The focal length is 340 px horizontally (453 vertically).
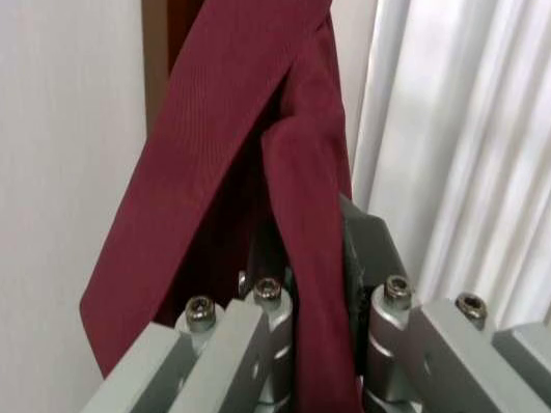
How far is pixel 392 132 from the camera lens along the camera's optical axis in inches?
20.91

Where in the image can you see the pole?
(173, 17)

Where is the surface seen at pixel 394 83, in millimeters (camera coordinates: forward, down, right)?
(510, -139, 181)

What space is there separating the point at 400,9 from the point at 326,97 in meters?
0.460

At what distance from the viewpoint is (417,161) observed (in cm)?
52.1

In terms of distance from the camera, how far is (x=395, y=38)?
508mm

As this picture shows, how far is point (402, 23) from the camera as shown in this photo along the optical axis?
1.640ft

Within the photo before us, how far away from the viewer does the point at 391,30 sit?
510 mm

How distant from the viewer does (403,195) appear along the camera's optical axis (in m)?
0.547

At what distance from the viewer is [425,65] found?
48.3cm

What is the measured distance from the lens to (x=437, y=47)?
471 mm

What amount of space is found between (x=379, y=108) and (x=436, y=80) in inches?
3.66

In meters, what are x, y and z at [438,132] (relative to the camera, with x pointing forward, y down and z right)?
(0.495, -0.082, 0.241)
